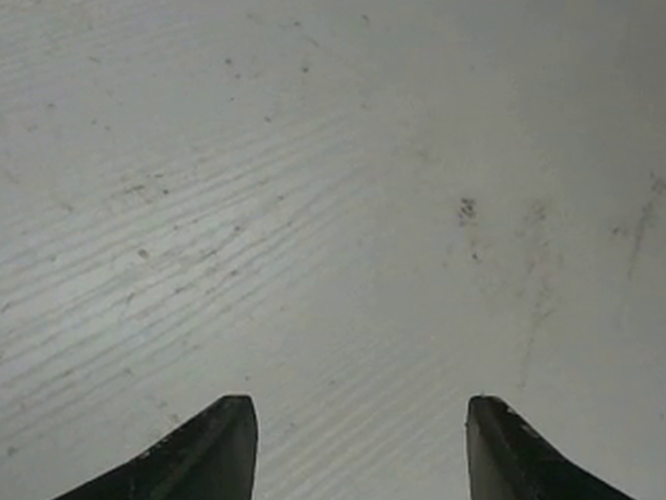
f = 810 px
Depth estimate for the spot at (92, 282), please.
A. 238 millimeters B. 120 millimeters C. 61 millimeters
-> A.
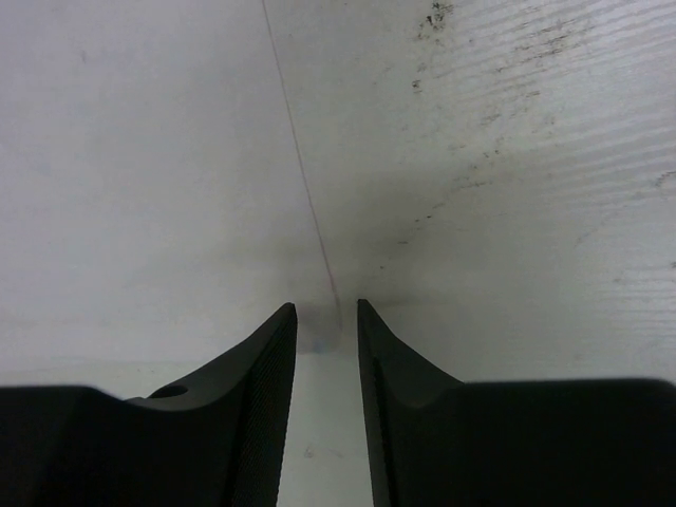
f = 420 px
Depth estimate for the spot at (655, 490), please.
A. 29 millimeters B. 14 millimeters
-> A.
